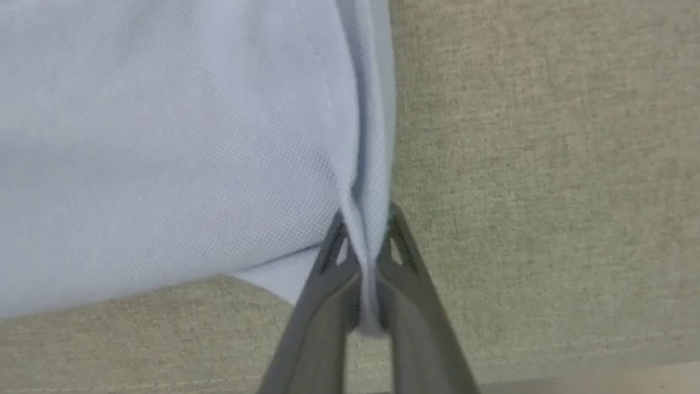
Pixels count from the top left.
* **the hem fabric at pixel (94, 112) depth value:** 11 centimetres
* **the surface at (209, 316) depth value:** 12 centimetres
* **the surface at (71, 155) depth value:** 12 centimetres
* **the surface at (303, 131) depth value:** 11 centimetres
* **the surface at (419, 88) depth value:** 11 centimetres
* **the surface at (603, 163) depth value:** 11 centimetres
